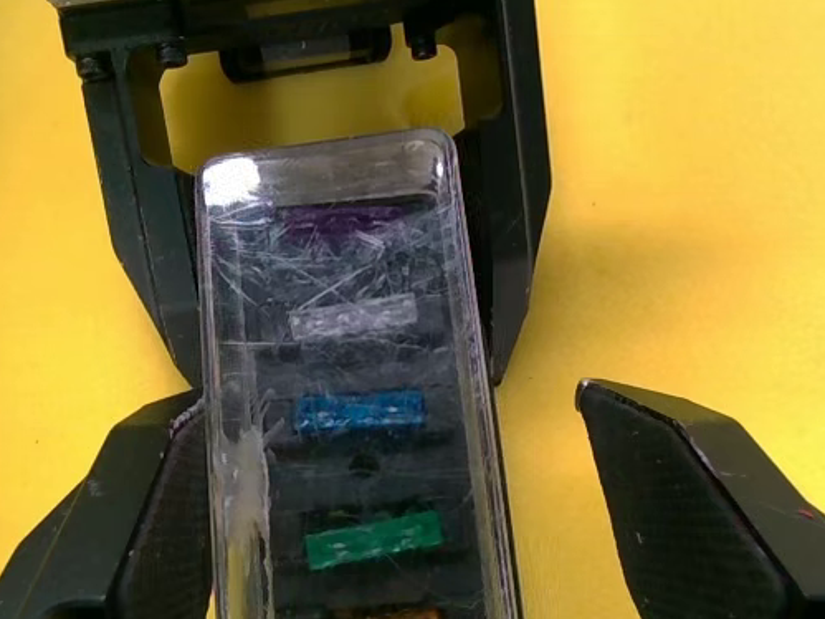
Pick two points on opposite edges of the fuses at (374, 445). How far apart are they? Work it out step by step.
Real span ≈ 4.2 cm
Endpoints: (210, 456), (495, 437)
Span in the image = √((495 - 210)² + (456 - 437)²) = 286 px
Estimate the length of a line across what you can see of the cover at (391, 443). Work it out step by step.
Real span ≈ 4.2 cm
Endpoints: (210, 454), (494, 437)
Span in the image = √((494 - 210)² + (454 - 437)²) = 285 px
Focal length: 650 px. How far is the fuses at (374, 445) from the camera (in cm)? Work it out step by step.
Depth = focal length · real span / span in the image = 650 · 4.2 / 286 = 9.5 cm
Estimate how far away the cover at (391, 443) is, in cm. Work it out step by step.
Depth = focal length · real span / span in the image = 650 · 4.2 / 285 = 9.6 cm
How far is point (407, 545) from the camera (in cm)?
9.1
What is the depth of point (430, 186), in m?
0.104
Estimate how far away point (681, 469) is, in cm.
7.3
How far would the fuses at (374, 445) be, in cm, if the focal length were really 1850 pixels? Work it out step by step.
Depth = focal length · real span / span in the image = 1850 · 4.2 / 286 = 27.2 cm
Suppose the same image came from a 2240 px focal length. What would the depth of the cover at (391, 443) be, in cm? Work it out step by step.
Depth = focal length · real span / span in the image = 2240 · 4.2 / 285 = 33.0 cm
